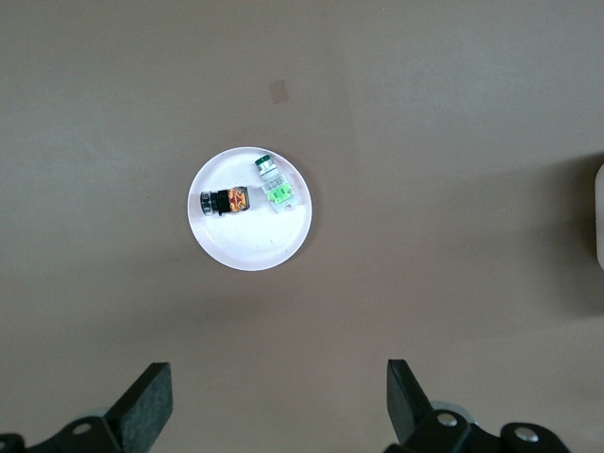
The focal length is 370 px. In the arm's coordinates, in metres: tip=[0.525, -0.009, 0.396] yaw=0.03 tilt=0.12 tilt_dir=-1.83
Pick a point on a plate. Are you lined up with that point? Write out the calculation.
Plate: at (259, 238)
Going straight down, the gripper lands at: (306, 220)
Offset right in the image ≈ -0.074 m
Offset up in the image ≈ -0.029 m
Image right, in the arm's axes = (cos(yaw), sin(yaw)) = (cos(0.03), sin(0.03)) = (1.000, 0.030)
Image up, in the arm's axes = (-sin(yaw), cos(yaw)) = (-0.030, 1.000)
Move = offset right · image right + offset up · image up = -0.074 · (1.000, 0.030) + (-0.029) · (-0.030, 1.000) = (-0.073, -0.031) m
New position = tip + move = (0.525, -0.009) + (-0.073, -0.031) = (0.452, -0.040) m
Length of the move = √((-0.073)² + (-0.031)²) = 0.079 m
Lined up (within 0.02 m)? 0.079 ≥ 0.02, so no
